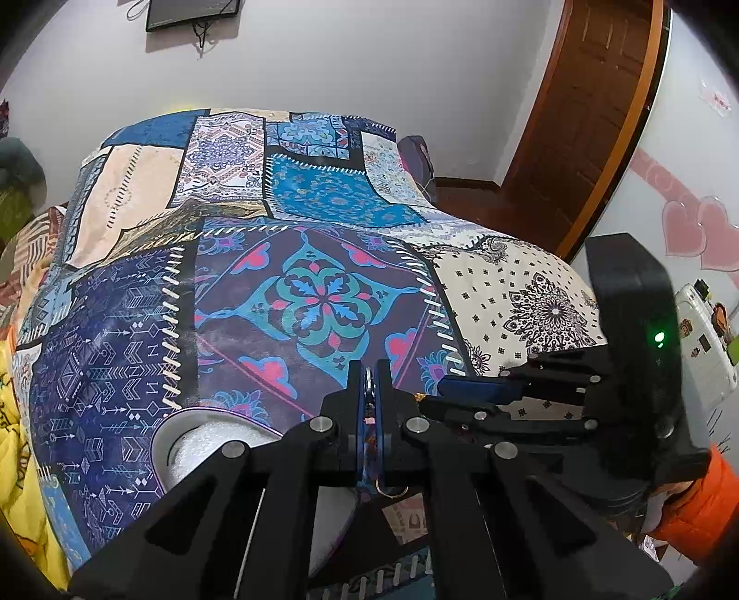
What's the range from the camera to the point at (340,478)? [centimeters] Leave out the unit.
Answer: 6.6
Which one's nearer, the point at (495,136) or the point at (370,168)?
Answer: point at (370,168)
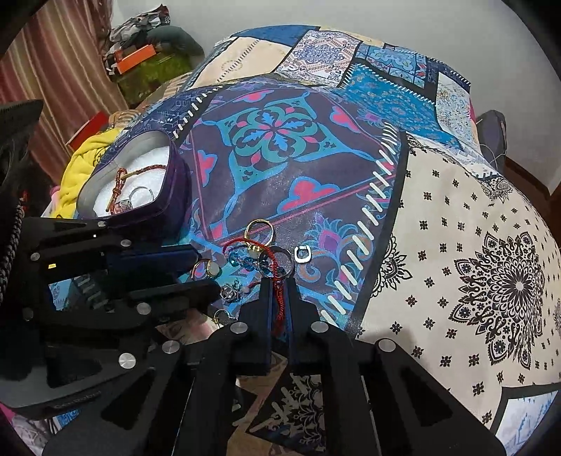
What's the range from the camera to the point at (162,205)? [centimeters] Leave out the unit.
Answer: 12.8
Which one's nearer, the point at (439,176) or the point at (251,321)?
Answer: point at (251,321)
